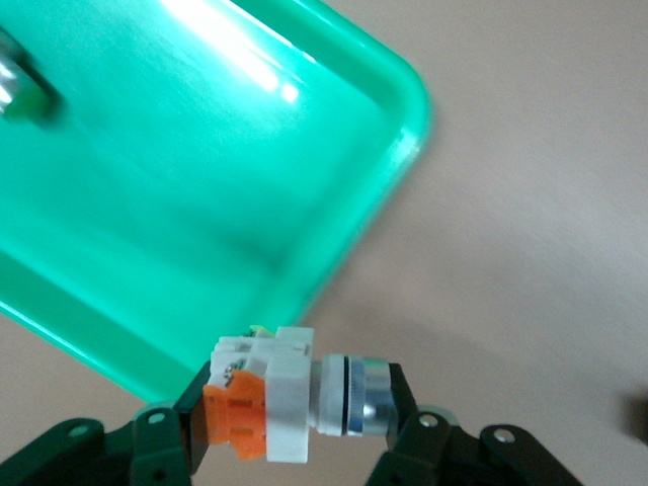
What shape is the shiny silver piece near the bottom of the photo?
It is a short, round cylinder.
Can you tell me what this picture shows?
It shows two black gripper fingers pinching a white, orange and silver component, with a glossy green tray on a beige surface behind it and another partly visible object in the tray.
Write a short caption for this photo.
A black gripper holds a white and orange part beside a green tray.
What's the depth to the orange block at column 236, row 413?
12.5 cm.
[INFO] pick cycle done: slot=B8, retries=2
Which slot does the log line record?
Slot B8
